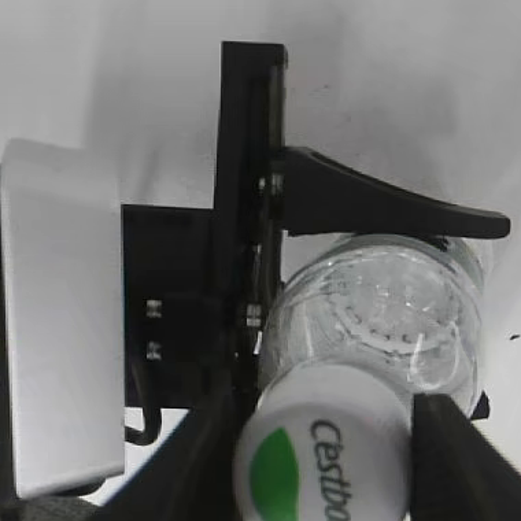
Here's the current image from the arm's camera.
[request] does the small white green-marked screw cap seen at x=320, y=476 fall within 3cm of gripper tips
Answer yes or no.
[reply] yes
